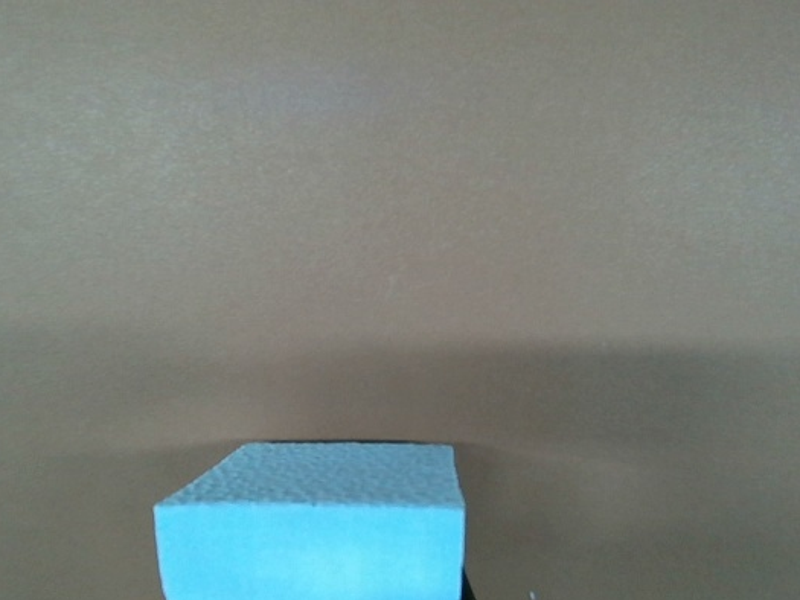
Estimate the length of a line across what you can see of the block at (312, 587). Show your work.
Actual span ≈ 5.8 cm
Opposite edges: (163, 587), (460, 587)
Span in the image = 460 - 163 = 297 px
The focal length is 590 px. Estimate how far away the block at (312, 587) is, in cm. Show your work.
Depth = focal length · actual span / span in the image = 590 · 5.8 / 297 = 11.5 cm
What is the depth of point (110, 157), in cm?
16.7
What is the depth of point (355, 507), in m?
0.111
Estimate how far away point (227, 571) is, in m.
0.114
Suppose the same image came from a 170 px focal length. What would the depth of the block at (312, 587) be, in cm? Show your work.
Depth = focal length · actual span / span in the image = 170 · 5.8 / 297 = 3.3 cm
